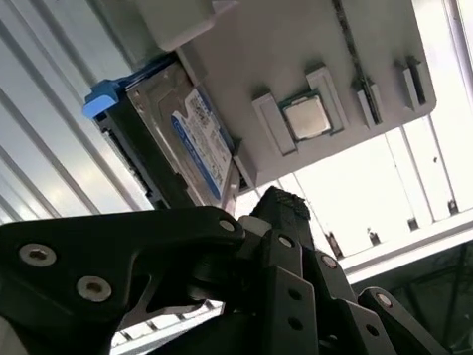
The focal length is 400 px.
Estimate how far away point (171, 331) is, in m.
0.48
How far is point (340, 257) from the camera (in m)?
0.42
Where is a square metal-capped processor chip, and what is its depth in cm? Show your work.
Location: (305, 114)
Edges: (298, 97), (313, 136)
Apparent size = √((313 - 298)² + (136 - 97)²) = 42 px
Physical size ≈ 3.4 cm
Depth = focal length × physical size / apparent size = 400 × 3.4 / 42 = 32.4 cm
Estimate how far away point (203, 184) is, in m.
0.23
